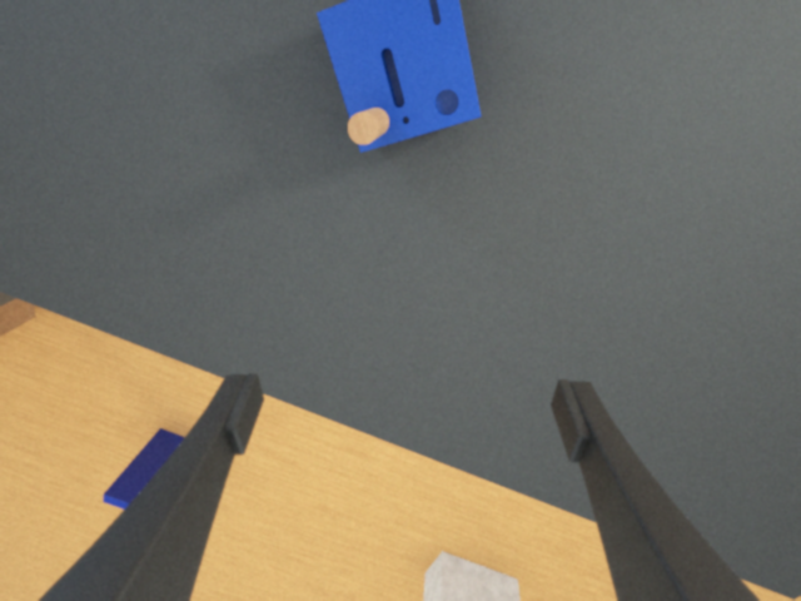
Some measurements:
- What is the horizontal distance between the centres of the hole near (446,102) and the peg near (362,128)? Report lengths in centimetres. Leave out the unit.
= 6.5
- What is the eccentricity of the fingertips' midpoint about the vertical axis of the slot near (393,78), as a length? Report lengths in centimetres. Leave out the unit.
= 8.1
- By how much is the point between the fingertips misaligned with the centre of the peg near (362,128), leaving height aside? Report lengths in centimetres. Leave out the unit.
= 7.1
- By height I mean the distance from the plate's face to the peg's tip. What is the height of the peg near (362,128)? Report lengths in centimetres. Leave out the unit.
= 6.4
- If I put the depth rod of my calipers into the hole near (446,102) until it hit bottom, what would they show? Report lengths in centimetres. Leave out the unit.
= 0.9
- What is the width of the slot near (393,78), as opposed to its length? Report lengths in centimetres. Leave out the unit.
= 1.0
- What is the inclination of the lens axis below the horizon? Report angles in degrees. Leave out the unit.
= 62
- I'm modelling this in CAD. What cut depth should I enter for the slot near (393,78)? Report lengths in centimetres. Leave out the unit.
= 1.8
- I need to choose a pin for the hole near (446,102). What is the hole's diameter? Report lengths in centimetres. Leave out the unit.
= 2.1
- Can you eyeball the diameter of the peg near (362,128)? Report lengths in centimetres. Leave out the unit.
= 2.4
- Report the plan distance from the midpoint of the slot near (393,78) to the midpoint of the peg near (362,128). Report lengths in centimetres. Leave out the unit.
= 3.8
